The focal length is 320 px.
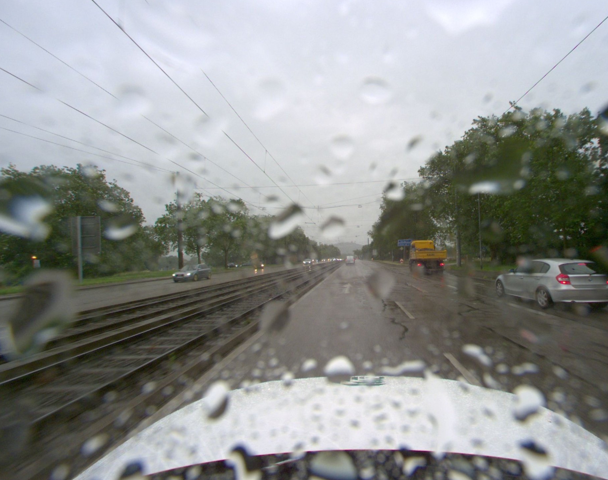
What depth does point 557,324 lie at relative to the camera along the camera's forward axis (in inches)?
241

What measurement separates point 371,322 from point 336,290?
7.22 m

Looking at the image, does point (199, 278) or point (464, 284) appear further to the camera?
point (199, 278)

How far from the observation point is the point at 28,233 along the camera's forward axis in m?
44.2

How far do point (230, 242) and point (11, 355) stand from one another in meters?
57.8

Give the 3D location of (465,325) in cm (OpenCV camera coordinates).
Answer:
(354, 184, 649)

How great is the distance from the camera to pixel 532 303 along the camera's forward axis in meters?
8.89

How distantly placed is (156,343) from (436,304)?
752cm

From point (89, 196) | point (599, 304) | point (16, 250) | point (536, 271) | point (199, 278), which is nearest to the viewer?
point (599, 304)

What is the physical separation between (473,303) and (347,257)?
165 ft

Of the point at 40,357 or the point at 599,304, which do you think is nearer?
the point at 40,357

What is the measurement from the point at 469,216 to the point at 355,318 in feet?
94.4

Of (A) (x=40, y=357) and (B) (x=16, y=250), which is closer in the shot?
(A) (x=40, y=357)

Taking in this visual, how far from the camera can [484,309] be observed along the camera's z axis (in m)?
8.24

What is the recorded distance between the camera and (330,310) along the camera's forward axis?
9.36 metres

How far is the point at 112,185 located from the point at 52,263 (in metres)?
14.1

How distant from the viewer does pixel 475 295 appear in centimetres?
1134

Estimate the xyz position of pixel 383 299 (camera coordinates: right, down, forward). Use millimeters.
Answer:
(2848, 2088, 10896)

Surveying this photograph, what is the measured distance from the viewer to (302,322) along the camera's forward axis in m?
7.58

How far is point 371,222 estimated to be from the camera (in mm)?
56368

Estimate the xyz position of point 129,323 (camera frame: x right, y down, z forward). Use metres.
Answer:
(-4.60, 2.27, 9.47)

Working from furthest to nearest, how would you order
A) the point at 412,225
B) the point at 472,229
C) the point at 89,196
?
the point at 412,225, the point at 89,196, the point at 472,229

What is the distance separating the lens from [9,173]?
154 ft
